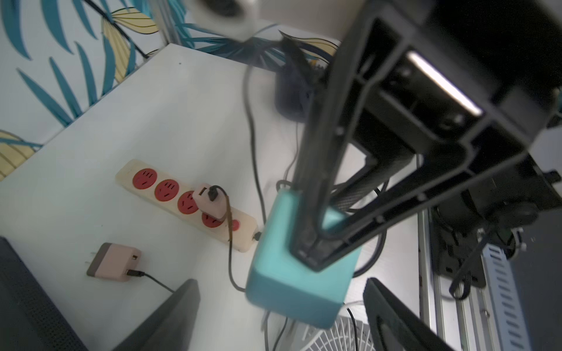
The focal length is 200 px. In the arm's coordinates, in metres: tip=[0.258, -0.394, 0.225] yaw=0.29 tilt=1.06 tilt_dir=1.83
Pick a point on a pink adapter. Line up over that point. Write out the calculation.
Pink adapter: pixel (210, 202)
Spot straight below the gripper: (280, 285)
Error right in the picture ≈ -0.084 m
Error up in the picture ≈ 0.103 m
Picture right, in the arm's axes = (cos(yaw), sin(yaw)) = (cos(0.29), sin(0.29)) = (0.958, 0.286)
Picture up, in the arm's axes = (-sin(yaw), cos(yaw)) = (-0.286, 0.958)
Move = error right × picture right + error up × picture up = -0.084 × (0.958, 0.286) + 0.103 × (-0.286, 0.958) = (-0.110, 0.075) m
Goal = tip + move = (0.258, -0.394) + (-0.110, 0.075) = (0.148, -0.319) m
Length of the move = √((-0.110)² + 0.075²) = 0.133 m
Lined up to begin with (within 0.02 m)? 0.133 ≥ 0.02, so no
